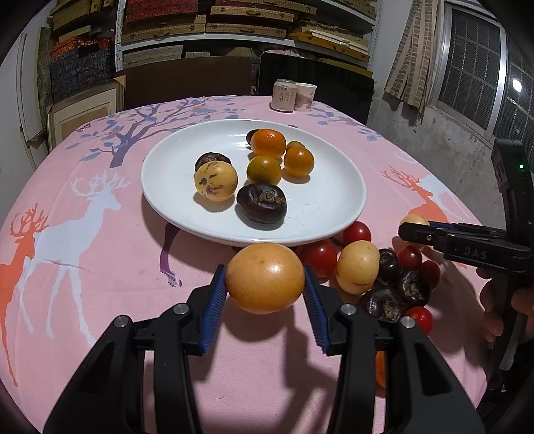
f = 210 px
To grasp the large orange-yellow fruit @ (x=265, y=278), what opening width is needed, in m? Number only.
0.043
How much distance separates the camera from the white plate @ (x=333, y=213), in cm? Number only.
20.3
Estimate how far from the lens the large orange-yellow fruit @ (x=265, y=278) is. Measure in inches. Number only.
3.9
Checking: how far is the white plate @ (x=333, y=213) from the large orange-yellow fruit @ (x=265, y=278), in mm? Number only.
130
